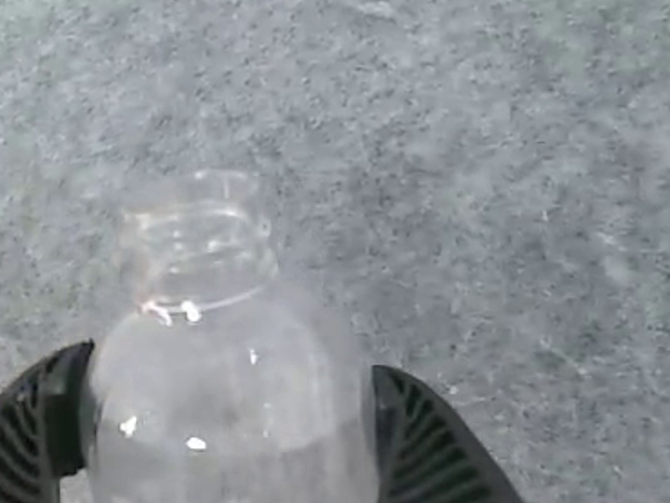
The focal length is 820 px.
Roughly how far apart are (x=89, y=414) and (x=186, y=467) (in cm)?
1.7

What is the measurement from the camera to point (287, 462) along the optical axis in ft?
0.43

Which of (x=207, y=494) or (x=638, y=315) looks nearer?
(x=207, y=494)

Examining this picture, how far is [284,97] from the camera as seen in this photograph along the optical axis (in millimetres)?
263

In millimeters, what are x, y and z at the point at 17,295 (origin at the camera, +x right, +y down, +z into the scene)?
(-105, 14, 263)

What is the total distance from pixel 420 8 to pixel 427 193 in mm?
65

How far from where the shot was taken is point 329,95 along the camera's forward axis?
0.26 m

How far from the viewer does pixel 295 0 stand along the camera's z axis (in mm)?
277

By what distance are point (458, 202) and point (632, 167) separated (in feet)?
0.15

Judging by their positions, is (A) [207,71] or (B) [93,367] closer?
(B) [93,367]

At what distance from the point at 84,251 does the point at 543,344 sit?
14.5cm

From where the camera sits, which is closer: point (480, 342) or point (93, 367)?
point (93, 367)

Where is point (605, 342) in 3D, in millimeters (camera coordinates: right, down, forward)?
(67, 22, 210)

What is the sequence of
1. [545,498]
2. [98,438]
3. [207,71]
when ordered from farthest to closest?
1. [207,71]
2. [545,498]
3. [98,438]

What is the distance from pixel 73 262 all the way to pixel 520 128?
145 millimetres

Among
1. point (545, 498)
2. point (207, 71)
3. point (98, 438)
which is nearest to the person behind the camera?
point (98, 438)

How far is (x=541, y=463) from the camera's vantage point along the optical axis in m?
0.20

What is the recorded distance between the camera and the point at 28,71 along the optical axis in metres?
0.30

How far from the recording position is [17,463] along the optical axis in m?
0.10

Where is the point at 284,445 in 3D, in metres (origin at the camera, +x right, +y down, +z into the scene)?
(-0.008, 0.031, 0.130)

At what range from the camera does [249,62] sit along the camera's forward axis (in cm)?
27.2

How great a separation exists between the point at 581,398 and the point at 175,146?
0.482 feet

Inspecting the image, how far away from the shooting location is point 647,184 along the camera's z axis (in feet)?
0.73
